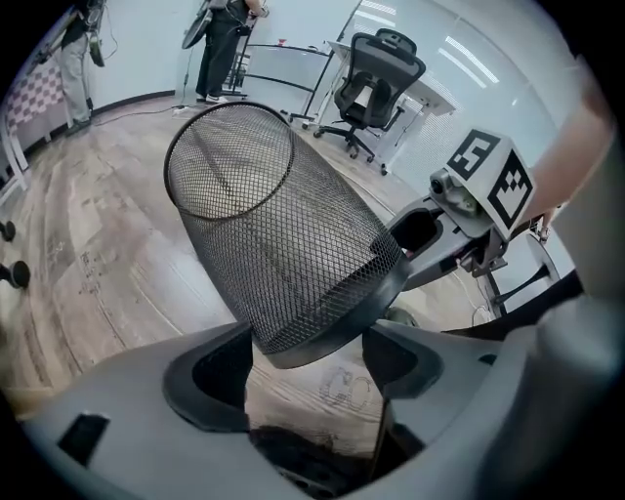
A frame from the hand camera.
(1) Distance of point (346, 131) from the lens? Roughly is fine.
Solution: about 1.15 metres
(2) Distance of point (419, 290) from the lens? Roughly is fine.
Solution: about 0.42 metres
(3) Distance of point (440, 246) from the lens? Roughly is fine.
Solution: about 0.12 metres
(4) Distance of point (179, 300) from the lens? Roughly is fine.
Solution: about 0.18 metres
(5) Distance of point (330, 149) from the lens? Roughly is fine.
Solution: about 1.00 metres
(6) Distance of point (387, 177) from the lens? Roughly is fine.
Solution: about 1.20 metres
